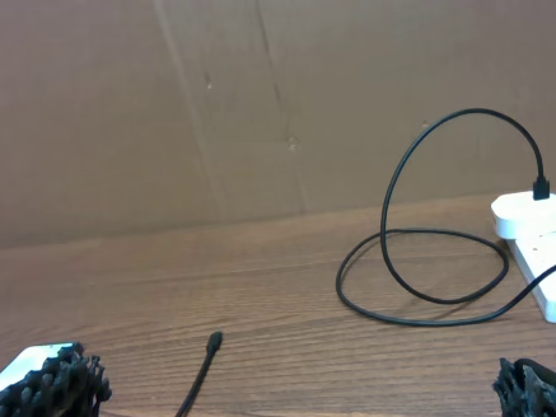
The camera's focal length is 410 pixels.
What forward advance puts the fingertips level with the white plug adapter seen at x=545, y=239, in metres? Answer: 0.290 m.
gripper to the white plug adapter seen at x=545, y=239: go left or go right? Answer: Right for the white plug adapter seen at x=545, y=239.
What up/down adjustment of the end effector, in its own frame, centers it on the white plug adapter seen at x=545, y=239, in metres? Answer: The gripper should go 0.107 m down.
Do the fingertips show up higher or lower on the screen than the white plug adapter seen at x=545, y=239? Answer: The fingertips are lower in the 2D image.
